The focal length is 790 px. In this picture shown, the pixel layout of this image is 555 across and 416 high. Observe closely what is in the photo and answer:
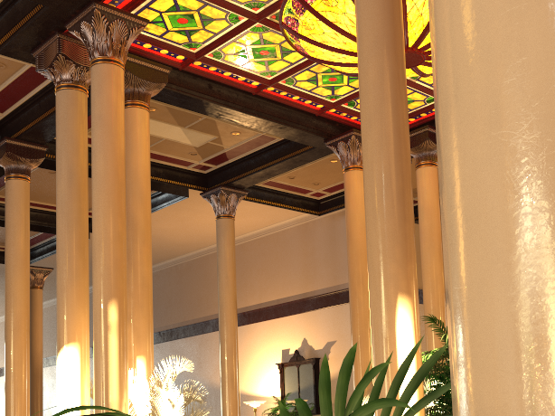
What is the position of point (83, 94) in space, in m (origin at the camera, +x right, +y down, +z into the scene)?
(-2.24, -1.27, 9.77)

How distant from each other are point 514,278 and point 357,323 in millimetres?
11522

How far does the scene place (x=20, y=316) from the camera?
12119 millimetres

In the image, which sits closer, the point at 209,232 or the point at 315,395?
the point at 315,395

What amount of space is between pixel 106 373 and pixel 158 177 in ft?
23.1

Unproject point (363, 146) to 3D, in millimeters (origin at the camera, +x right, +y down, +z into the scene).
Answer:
(621, -431, 5767)

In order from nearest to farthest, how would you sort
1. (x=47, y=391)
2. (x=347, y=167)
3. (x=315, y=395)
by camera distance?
(x=347, y=167) → (x=315, y=395) → (x=47, y=391)

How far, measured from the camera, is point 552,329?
655 mm

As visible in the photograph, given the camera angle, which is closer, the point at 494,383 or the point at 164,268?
the point at 494,383

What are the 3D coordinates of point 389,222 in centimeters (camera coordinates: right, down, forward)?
(78, 10, 548)

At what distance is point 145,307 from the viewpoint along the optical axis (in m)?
9.55

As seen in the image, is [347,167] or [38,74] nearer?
[38,74]

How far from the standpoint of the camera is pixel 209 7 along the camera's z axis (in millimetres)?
9717

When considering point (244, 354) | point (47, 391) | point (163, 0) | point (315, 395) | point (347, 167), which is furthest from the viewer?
point (47, 391)

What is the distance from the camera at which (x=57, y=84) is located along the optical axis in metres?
9.74

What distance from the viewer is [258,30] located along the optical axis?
33.6 ft

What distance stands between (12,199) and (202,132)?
310 centimetres

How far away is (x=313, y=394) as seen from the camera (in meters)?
17.5

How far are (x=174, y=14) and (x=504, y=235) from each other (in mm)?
9503

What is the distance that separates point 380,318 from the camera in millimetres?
5340

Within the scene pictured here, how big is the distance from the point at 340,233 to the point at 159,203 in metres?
4.08

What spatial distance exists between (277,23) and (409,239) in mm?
5259

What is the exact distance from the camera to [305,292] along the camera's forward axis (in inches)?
724
